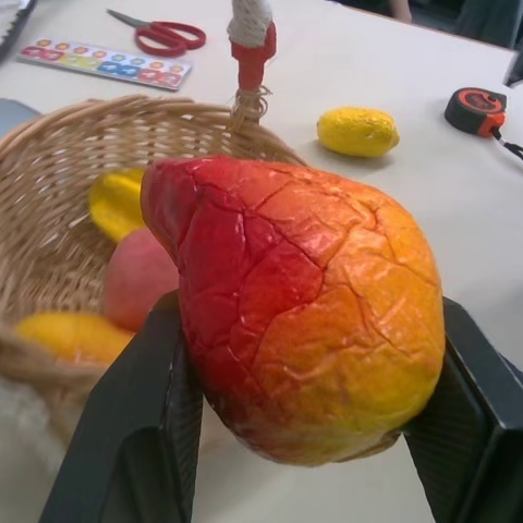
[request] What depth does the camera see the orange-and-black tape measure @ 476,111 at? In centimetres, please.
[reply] I'd say 46.6 cm.
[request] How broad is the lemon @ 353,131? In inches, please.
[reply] It's about 1.7 in across.
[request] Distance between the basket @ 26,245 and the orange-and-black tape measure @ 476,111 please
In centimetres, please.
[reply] Estimated: 46.5 cm.
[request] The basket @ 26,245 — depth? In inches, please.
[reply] It's roughly 10.4 in from the lens.
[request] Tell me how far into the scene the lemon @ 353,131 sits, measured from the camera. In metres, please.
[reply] The depth is 0.402 m.
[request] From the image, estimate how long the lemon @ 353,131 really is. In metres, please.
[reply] It's about 0.074 m long.
